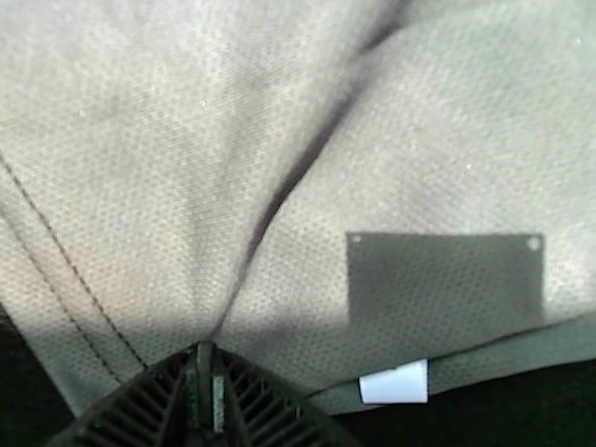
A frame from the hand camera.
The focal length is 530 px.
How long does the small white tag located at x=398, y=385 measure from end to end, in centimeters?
At full length, the small white tag located at x=398, y=385 measures close to 1.7 cm.
